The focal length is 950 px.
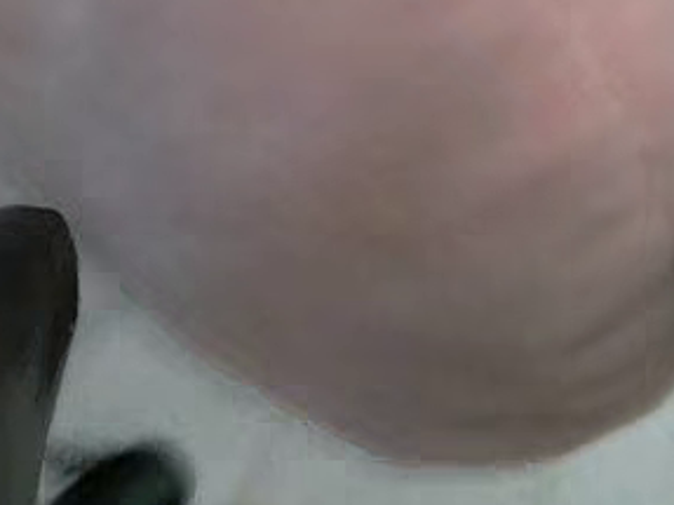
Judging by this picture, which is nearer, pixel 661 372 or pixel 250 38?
pixel 250 38

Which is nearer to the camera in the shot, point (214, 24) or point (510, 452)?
point (214, 24)

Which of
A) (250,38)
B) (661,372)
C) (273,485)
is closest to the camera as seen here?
(250,38)

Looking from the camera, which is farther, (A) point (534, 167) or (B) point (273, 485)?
(B) point (273, 485)

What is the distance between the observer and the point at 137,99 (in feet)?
0.275

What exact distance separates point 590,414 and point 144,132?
0.055 meters

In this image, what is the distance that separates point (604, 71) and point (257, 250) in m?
0.035

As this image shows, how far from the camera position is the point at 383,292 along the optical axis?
88 millimetres

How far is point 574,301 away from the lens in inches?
3.54

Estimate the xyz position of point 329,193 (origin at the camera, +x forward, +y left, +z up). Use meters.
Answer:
(0.080, 0.001, 0.005)

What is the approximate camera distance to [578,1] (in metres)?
0.078

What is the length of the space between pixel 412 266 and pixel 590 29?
0.025m

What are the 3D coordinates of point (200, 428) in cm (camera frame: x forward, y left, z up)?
(64.5, 9.4, -11.8)

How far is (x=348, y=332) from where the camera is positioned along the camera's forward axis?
0.307 feet

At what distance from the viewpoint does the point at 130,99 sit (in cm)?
8.4

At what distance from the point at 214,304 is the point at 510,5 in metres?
0.043

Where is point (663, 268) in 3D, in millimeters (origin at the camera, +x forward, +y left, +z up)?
(94, -32, -1)

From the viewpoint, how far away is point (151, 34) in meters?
0.079

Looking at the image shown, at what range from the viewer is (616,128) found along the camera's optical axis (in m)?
0.082

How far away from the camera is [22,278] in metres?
0.080

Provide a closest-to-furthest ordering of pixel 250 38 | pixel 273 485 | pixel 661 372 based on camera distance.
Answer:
pixel 250 38, pixel 661 372, pixel 273 485
